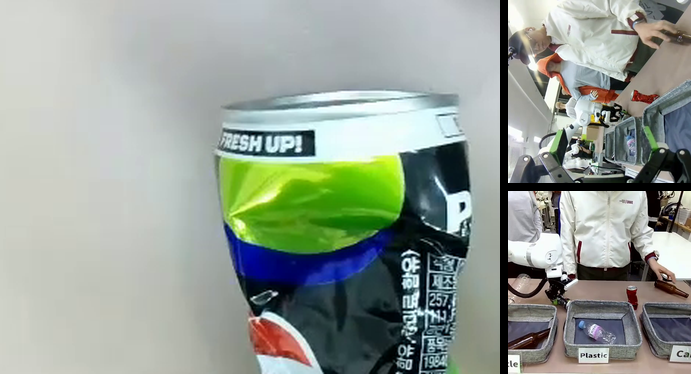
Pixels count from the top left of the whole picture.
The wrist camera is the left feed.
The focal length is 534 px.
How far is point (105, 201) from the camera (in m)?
0.15
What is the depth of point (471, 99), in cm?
13.9
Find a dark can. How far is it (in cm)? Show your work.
Pixel: (347, 337)
Endpoints: (252, 340), (455, 326)
Size in pixels = sqrt((455 - 252)^2 + (340 - 326)^2) = 203 px
Real size: about 4.0 cm
Depth = focal length * real size / size in pixels = 534 * 4.0 / 203 = 10.5 cm
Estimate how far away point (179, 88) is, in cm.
14.2
